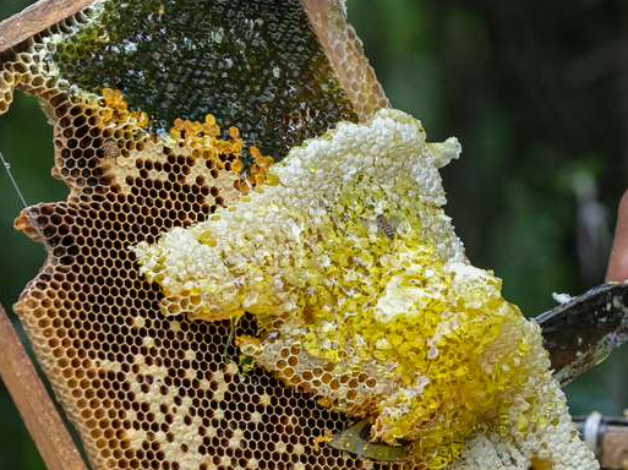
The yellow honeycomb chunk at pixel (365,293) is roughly 13cm across.
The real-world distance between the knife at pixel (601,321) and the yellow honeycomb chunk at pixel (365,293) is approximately 14cm.
